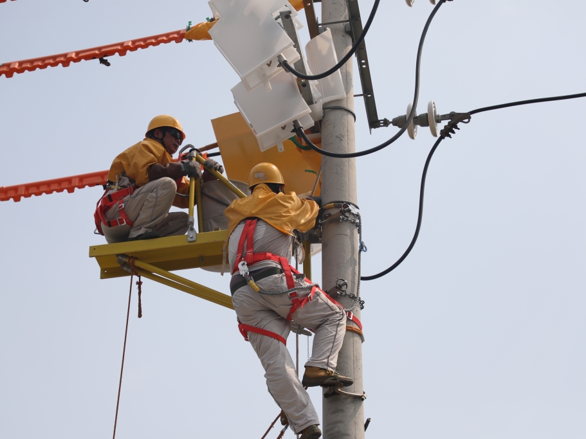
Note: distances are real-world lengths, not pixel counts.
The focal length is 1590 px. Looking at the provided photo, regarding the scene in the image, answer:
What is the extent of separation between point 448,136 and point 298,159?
7.68ft

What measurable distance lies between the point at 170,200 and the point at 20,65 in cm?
690

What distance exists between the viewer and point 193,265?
1308 centimetres

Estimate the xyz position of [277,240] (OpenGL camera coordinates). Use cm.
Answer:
(-11, -15, -1134)

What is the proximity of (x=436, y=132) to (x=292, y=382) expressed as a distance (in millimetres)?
2780

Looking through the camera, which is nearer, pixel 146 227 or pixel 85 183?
pixel 146 227

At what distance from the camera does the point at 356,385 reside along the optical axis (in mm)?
9986

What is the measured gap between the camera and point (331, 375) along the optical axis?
9.78 metres

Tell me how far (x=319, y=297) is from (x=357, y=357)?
1.61 feet

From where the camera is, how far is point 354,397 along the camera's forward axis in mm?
9846

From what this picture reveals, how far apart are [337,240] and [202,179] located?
9.63ft

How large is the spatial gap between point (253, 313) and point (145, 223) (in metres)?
2.16

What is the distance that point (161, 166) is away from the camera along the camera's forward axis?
42.8ft

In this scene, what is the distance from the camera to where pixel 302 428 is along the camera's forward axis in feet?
32.9

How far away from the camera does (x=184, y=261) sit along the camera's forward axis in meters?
13.0

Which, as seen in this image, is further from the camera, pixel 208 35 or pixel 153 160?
pixel 208 35

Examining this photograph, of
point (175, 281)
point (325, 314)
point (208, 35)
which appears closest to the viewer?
point (325, 314)

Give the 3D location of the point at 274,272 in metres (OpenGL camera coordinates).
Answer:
(-0.12, -0.36, -10.91)

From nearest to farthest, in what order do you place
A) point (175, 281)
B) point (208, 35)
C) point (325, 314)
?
point (325, 314), point (175, 281), point (208, 35)

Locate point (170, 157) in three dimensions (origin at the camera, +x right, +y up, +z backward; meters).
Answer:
(-1.06, 0.54, -13.73)

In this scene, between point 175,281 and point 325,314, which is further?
point 175,281

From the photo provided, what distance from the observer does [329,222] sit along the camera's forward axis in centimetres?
1100

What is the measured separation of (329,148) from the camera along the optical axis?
37.6 ft
